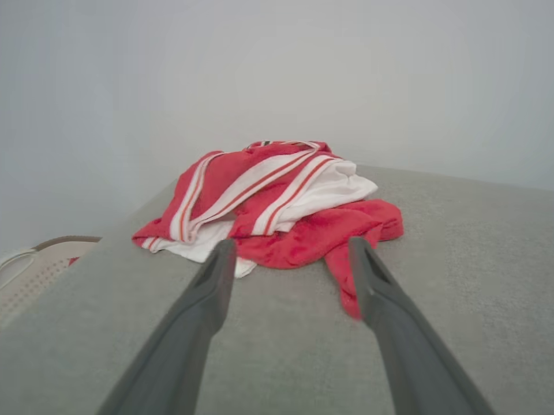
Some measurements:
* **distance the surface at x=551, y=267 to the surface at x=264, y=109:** 56 cm
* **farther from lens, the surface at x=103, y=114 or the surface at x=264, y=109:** the surface at x=103, y=114
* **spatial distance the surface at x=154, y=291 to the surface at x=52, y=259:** 63 cm
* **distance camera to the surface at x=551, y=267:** 25 cm
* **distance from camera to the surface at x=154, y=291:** 27 cm
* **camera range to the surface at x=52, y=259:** 71 cm
